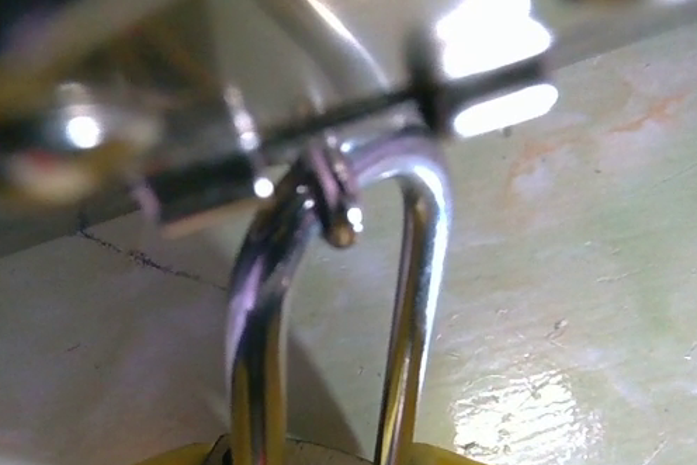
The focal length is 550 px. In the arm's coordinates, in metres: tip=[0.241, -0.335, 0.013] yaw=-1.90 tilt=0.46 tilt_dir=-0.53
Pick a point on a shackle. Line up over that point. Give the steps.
Shackle: pixel (253, 372)
Going straight down, the gripper lands at: (308, 439)
Offset right in the image ≈ -0.010 m
Offset up in the image ≈ 0.020 m
Image right, in the arm's axes = (cos(yaw), sin(yaw)) = (cos(-1.90), sin(-1.90)) = (-0.323, -0.946)
Image up, in the arm's axes = (-sin(yaw), cos(yaw)) = (0.946, -0.323)
Move = offset right × image right + offset up × image up = -0.010 × (-0.323, -0.946) + 0.020 × (0.946, -0.323) = (0.022, 0.003) m
Target = tip + move = (0.241, -0.335) + (0.022, 0.003) = (0.263, -0.332) m
Distance to move = √(0.022² + 0.003²) = 0.022 m
Lined up before the move (within 0.02 m)? 0.022 ≥ 0.02, so no
